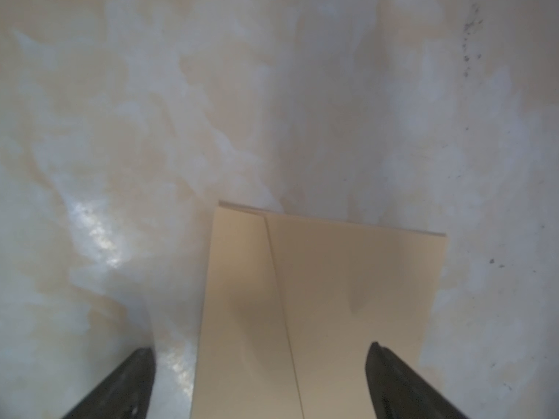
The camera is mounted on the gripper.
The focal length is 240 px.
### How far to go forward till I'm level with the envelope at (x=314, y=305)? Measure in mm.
15 mm

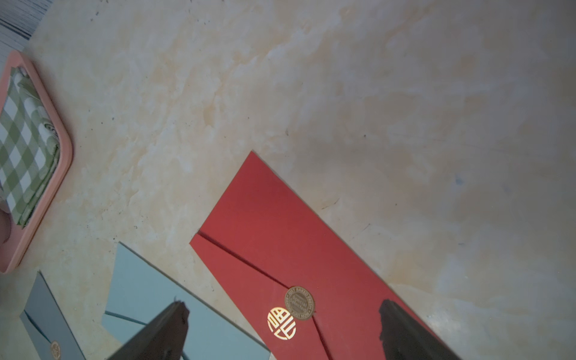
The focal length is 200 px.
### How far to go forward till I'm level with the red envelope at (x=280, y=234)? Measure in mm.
72 mm

